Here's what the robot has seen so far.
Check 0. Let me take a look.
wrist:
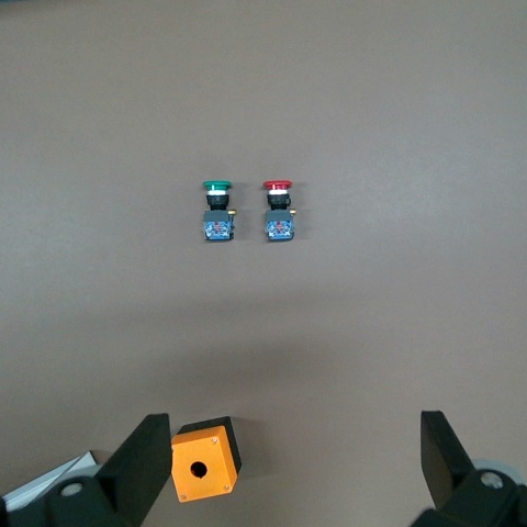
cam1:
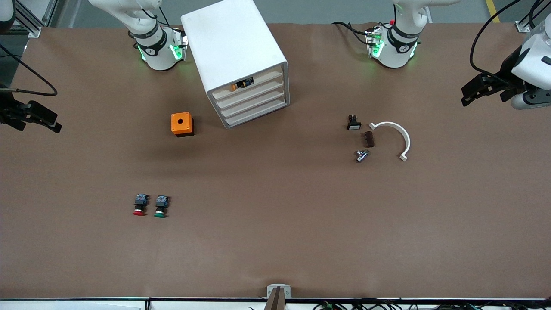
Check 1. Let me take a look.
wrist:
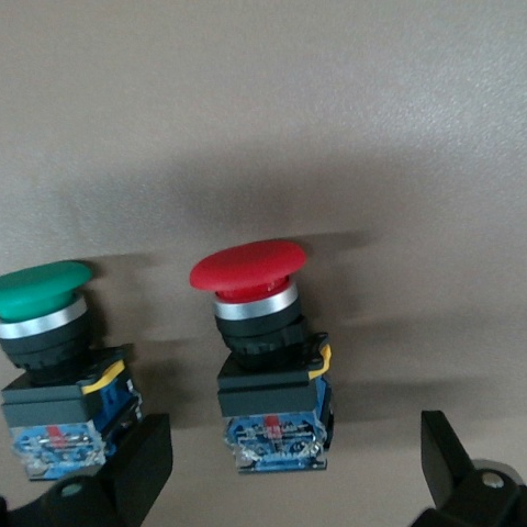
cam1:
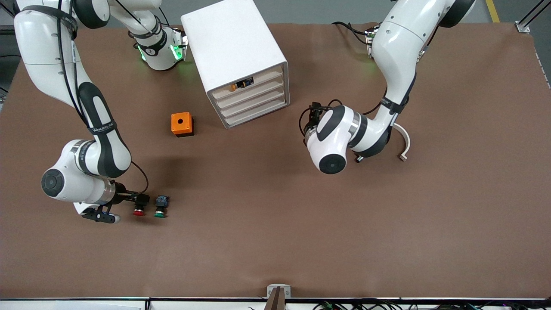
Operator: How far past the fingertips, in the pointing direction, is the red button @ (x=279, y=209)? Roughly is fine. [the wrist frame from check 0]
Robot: approximately 41 centimeters
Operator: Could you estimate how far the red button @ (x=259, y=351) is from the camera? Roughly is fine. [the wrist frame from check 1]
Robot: approximately 14 centimeters
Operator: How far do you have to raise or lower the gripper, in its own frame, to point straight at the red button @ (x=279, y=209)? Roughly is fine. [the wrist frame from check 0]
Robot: up by 9 centimeters
